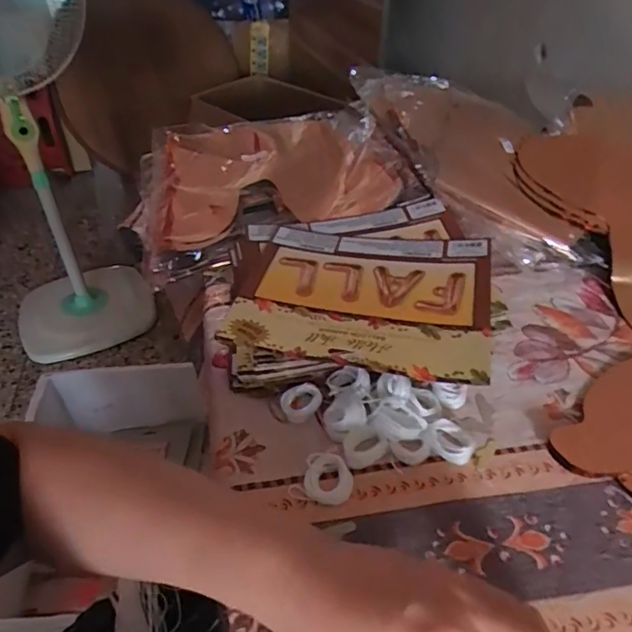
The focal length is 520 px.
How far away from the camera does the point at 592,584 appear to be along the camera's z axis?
0.980ft

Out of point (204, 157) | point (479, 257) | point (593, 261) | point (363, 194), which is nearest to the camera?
point (479, 257)

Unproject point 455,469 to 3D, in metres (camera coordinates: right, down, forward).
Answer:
(0.093, 0.102, 0.353)

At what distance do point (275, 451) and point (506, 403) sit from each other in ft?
0.572

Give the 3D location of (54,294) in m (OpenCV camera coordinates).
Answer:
(-0.742, -0.061, 1.472)

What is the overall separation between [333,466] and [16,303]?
1399mm

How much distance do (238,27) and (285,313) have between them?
2.099 m

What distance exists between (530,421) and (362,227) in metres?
0.223

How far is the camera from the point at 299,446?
364 mm

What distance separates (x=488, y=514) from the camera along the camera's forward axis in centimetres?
33.0

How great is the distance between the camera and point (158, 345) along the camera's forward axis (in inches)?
55.70

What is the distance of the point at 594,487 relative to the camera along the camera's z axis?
1.118ft

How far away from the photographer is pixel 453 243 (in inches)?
18.14

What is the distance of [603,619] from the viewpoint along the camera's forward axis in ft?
0.937

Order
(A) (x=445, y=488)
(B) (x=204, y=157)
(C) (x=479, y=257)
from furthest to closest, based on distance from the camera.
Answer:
(B) (x=204, y=157) > (C) (x=479, y=257) > (A) (x=445, y=488)

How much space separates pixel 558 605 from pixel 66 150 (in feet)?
6.517

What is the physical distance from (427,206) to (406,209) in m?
0.020

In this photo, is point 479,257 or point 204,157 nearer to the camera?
point 479,257

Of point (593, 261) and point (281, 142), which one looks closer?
point (593, 261)

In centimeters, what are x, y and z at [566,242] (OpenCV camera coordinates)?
(23.1, -6.9, 49.1)

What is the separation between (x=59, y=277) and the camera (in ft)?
5.018

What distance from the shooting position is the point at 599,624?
0.284m

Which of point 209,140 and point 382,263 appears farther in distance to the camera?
point 209,140
